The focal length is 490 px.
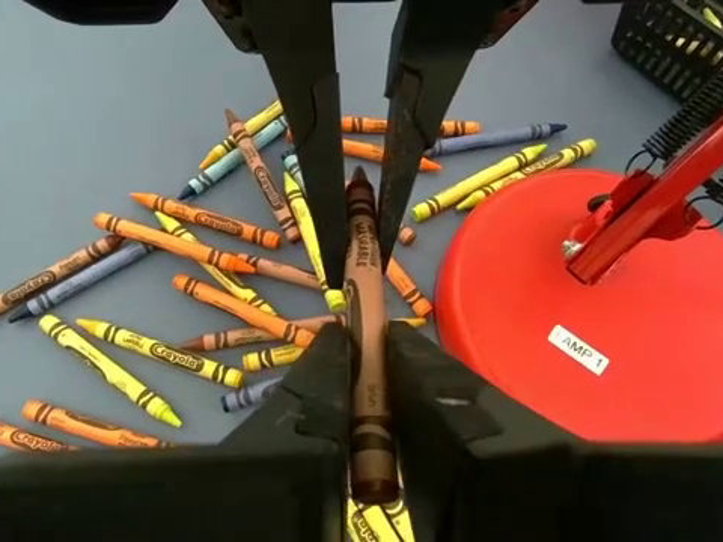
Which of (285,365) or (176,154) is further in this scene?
(176,154)

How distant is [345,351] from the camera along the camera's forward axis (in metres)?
0.090

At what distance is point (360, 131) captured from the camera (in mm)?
295

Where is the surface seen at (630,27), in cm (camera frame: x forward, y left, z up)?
(30.8, -16.2, 14.7)

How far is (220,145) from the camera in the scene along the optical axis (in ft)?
0.930

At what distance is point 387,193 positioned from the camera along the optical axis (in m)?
0.122

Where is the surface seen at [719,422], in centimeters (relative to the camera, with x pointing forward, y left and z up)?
(21.5, -14.8, -6.3)

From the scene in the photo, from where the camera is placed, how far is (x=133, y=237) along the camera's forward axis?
25.1 centimetres

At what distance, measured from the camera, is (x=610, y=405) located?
8.44 inches

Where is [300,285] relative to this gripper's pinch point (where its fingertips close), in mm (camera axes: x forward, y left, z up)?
(145, 34, 11)

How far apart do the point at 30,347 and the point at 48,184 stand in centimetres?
9.9

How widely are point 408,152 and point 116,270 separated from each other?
200 millimetres

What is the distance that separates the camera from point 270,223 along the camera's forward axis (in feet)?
0.889

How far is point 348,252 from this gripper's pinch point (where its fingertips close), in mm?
27

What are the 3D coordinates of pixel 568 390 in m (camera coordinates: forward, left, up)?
(0.216, -0.088, -0.051)

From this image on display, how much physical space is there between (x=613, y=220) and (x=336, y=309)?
0.409ft

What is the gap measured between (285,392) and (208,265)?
19.6 cm

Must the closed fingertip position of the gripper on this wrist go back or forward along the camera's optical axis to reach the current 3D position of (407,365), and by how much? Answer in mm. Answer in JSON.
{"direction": "back", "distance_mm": 26}

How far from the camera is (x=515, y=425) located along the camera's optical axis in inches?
2.54

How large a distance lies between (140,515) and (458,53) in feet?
0.351

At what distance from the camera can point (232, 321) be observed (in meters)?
0.248

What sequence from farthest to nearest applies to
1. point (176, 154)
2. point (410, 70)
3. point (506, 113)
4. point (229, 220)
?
point (506, 113) > point (176, 154) > point (229, 220) > point (410, 70)

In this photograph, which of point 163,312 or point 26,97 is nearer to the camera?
point 163,312

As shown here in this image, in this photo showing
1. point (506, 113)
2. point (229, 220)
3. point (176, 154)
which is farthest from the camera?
point (506, 113)

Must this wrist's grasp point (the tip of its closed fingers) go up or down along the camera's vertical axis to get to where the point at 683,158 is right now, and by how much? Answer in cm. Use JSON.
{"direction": "up", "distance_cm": 5.5}

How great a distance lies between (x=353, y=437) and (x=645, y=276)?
20.3 cm

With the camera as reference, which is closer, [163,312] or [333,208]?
[333,208]
